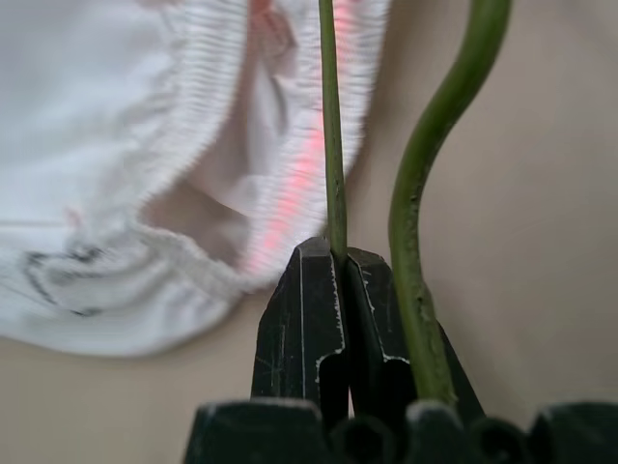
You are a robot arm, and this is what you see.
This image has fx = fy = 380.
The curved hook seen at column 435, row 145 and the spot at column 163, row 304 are 5 in apart.
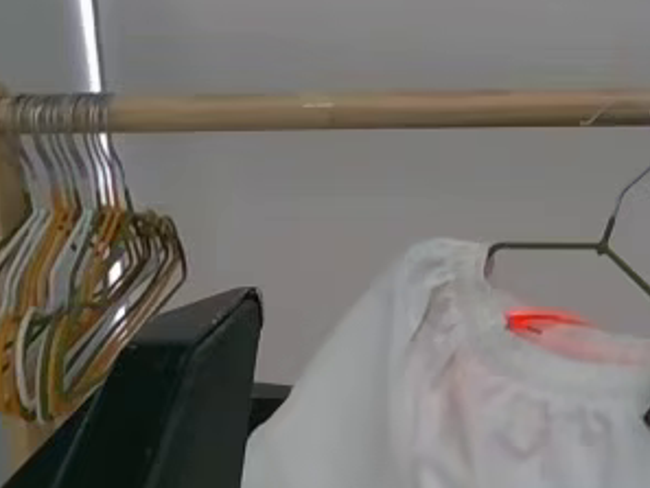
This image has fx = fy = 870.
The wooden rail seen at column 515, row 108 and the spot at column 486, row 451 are 10 in apart.
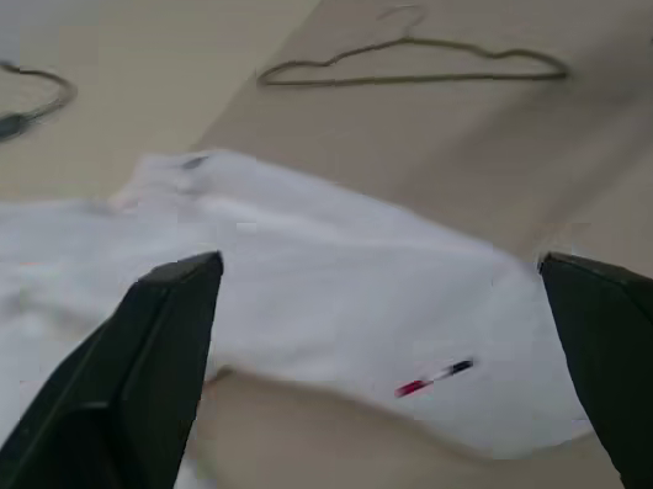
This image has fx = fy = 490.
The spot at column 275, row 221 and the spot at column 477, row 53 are 11 in apart.
